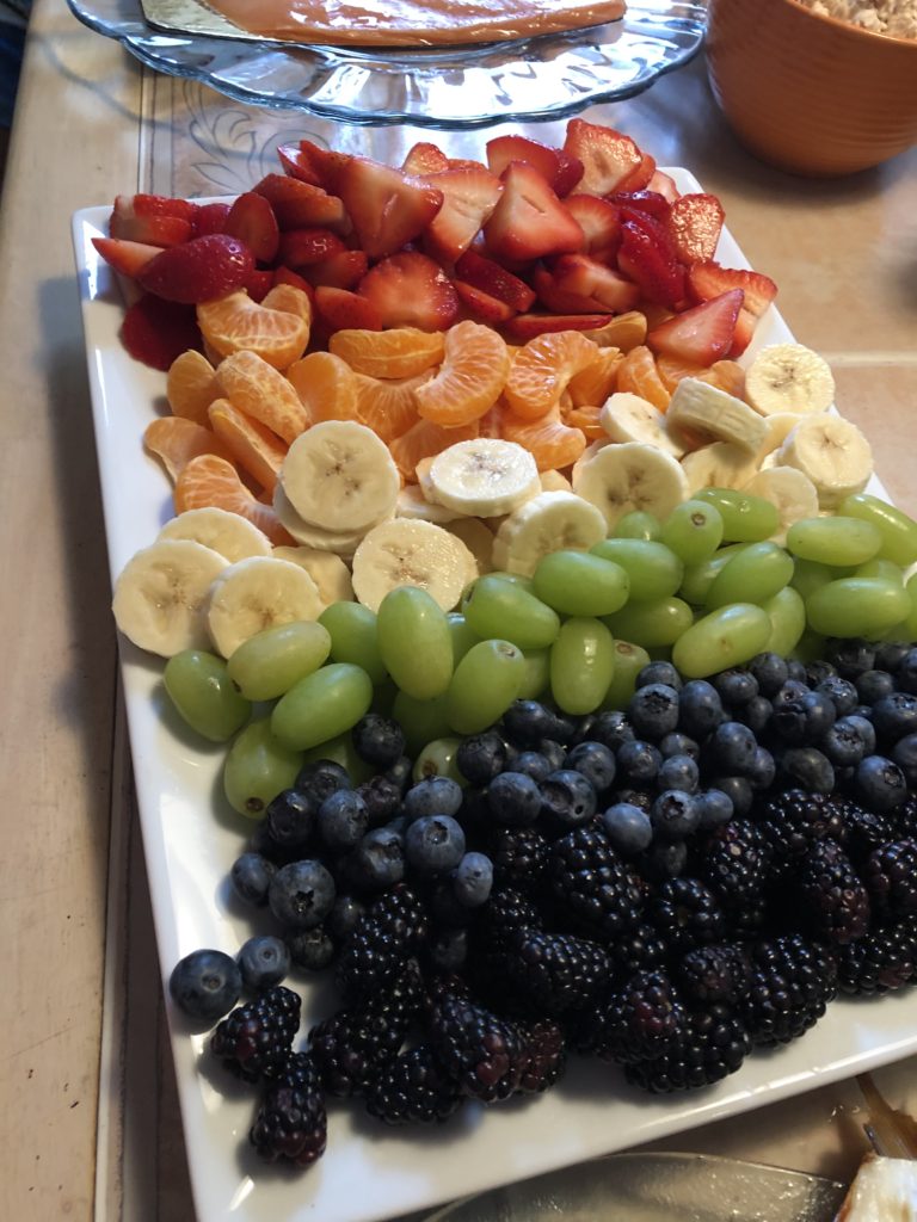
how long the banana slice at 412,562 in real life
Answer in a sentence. It comes to about 3.0 cm.
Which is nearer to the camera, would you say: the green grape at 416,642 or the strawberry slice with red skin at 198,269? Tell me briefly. the green grape
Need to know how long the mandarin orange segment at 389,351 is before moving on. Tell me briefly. Roughly 3.1 cm.
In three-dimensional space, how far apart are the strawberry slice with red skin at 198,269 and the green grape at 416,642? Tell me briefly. 14.2 cm
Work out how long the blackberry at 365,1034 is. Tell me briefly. About 3.0 cm, I think.
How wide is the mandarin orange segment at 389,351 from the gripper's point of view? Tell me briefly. 1.4 cm or so.
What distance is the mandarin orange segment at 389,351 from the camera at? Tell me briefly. Depth: 39.6 cm.
